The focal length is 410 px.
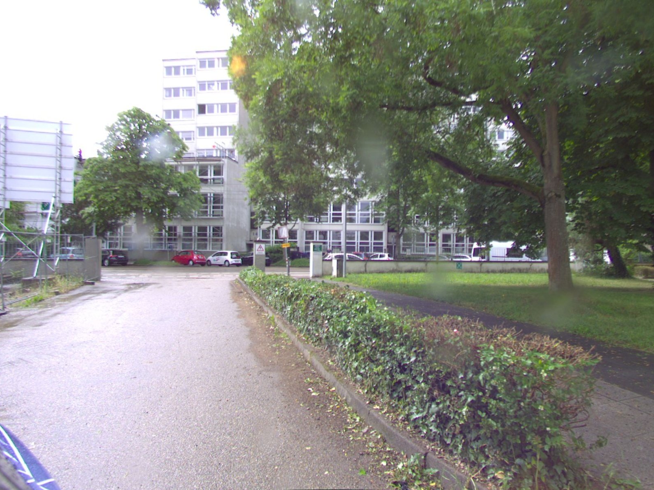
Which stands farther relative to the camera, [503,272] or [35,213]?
[35,213]

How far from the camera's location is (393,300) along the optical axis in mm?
10123

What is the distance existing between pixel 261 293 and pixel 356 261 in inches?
462

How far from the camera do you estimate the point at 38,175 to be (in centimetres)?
1780

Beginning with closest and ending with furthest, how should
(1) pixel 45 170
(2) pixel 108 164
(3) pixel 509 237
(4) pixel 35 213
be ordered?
(3) pixel 509 237 → (1) pixel 45 170 → (2) pixel 108 164 → (4) pixel 35 213

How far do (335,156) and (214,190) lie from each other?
36517mm

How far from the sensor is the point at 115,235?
157 feet

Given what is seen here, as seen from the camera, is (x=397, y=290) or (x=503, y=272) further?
(x=503, y=272)

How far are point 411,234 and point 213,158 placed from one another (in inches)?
990

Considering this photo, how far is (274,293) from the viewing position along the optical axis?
8945 millimetres

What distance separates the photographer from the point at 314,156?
10017 mm

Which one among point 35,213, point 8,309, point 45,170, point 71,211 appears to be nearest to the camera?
point 8,309

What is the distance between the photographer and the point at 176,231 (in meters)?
47.7

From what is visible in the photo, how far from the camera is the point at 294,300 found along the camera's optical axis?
680 cm

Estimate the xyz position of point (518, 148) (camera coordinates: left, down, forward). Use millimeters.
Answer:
(-7395, -3623, 15566)

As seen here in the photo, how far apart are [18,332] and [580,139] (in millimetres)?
16664

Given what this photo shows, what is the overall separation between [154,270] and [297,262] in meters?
14.3

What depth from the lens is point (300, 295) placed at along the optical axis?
6441 millimetres

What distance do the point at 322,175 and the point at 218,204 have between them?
1745 inches

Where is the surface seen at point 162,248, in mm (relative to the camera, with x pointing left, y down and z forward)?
(19776, 432, 49352)

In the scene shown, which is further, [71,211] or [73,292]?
[71,211]

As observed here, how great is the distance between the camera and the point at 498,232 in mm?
14290

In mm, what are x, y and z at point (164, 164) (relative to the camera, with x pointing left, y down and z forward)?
(15672, -7526, 39609)
